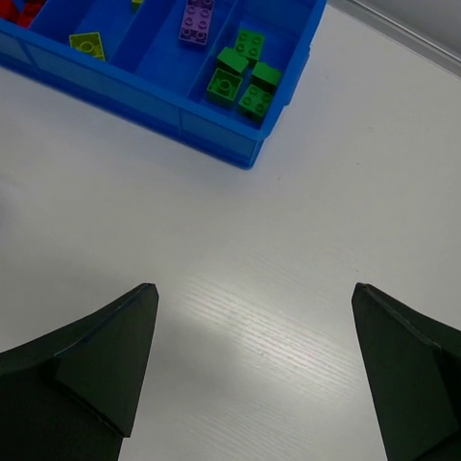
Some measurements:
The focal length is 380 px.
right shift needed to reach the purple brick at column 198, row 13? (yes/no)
No.
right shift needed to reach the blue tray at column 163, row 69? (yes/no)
No.
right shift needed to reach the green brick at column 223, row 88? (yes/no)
No.
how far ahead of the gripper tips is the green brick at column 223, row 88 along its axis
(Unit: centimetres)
Roughly 33.2 centimetres.
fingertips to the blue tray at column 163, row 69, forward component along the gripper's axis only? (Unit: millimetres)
Roughly 351 millimetres.
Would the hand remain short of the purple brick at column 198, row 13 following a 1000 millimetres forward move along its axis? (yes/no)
No.
